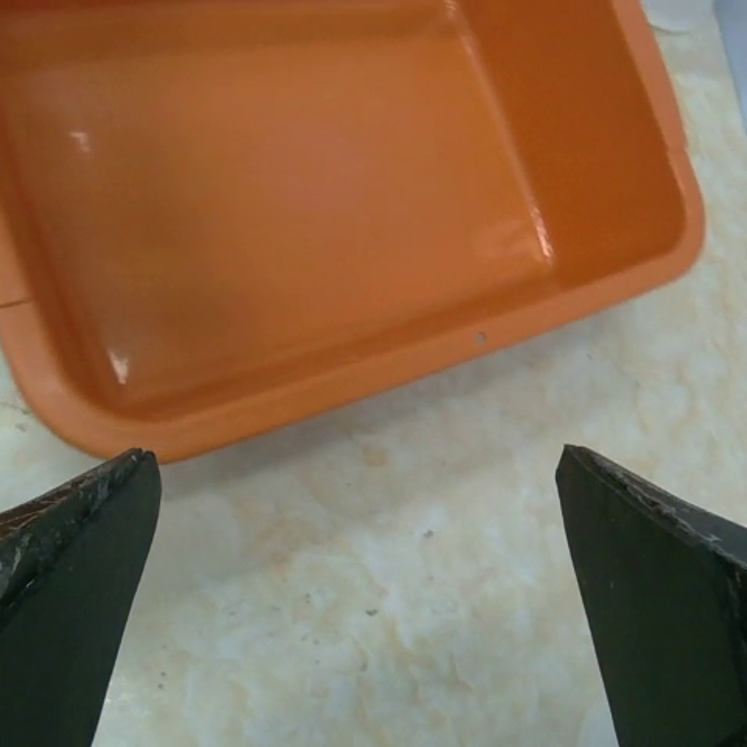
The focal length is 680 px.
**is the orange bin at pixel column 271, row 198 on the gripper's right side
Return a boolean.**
false

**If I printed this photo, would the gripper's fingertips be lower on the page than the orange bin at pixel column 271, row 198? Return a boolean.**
true

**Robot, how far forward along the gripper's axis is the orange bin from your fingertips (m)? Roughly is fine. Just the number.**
0.26

